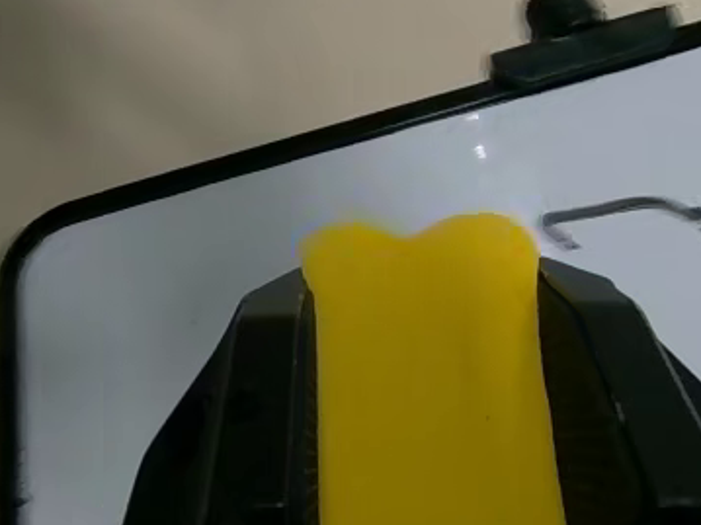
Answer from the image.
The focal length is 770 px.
[request] nearer the camera? the spot at pixel x=20, y=289 or the spot at pixel x=360, y=455
[reply] The spot at pixel x=360, y=455.
[request] Give the depth of the spot at pixel x=172, y=479 relative to the camera. (Unit: centimetres)
[reply] 7 cm.
[request] Estimate how far from the lens the spot at pixel x=493, y=342 is. (Unit: centimetres)
[reply] 9 cm.
[request] Need depth of the spot at pixel x=563, y=358 from the camera. (Unit: centimetres)
[reply] 8 cm.
[request] Looking at this photo, what's the depth of the spot at pixel x=385, y=484 in centimetres?
[reply] 8 cm.
[request] Can you tell how far the spot at pixel x=569, y=278 is from the camera in centimetres?
[reply] 9 cm.
[request] Could you tell me how far apart the spot at pixel x=20, y=289 and the spot at pixel x=563, y=358 really are in centimetres?
[reply] 10 cm.
